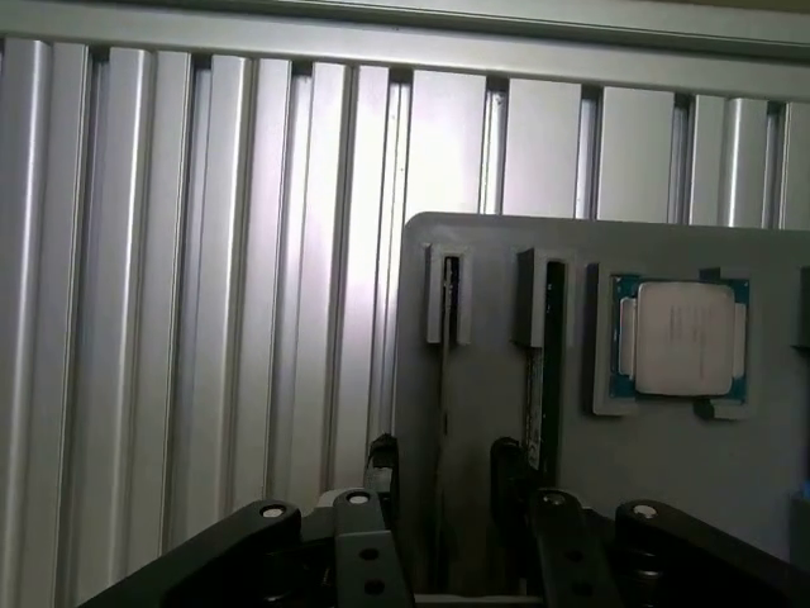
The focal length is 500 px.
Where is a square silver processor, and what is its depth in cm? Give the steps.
Location: (685, 319)
Edges: (685, 283), (685, 395)
Span in pixels = 395 - 283 = 112 px
Physical span ≈ 4.2 cm
Depth = focal length * physical span / span in pixels = 500 * 4.2 / 112 = 18.8 cm
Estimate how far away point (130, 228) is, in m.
0.196
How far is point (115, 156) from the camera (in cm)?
19.6
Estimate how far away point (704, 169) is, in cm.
20.6
